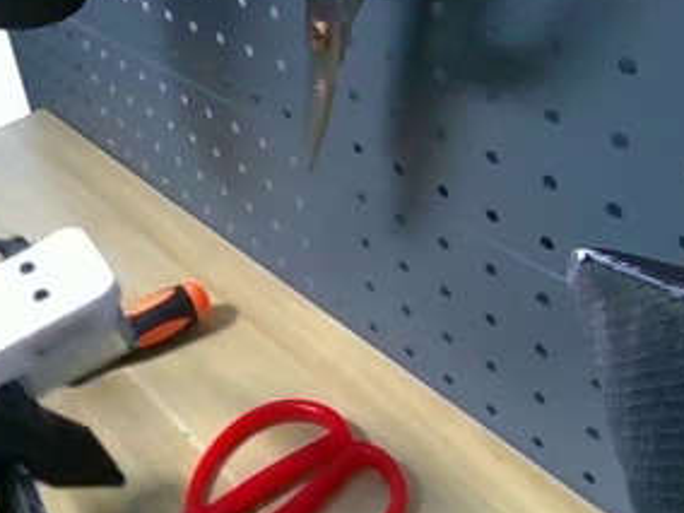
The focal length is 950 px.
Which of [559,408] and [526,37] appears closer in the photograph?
[526,37]

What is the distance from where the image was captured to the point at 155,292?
20.72 inches

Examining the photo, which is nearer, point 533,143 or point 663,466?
point 663,466

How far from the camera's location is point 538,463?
1.347 ft

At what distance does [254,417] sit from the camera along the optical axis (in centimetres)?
43.4

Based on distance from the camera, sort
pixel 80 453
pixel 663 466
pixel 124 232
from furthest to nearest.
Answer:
pixel 124 232 → pixel 80 453 → pixel 663 466

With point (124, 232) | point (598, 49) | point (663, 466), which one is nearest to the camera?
point (663, 466)

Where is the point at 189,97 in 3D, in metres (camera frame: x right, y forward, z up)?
(-0.081, 0.502, 0.086)

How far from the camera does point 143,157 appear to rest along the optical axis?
1.955 ft

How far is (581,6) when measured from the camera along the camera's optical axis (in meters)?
0.28

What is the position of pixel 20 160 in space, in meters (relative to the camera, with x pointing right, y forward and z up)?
(-0.237, 0.675, 0.072)

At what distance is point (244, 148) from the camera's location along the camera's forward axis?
1.575ft

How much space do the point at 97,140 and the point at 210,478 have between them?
1.071 feet

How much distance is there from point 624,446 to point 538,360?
275 mm

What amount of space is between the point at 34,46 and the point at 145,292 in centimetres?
26.0

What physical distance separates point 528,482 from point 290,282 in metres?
0.17

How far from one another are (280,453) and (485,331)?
107 millimetres

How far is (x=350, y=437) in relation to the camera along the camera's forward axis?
1.375 feet

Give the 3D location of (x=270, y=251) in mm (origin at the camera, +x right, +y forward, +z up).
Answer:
(-38, 514, 3)

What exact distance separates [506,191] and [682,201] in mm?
66

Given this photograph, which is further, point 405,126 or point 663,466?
point 405,126

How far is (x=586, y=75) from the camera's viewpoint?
0.941 ft

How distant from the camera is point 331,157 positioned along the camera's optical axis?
16.50 inches
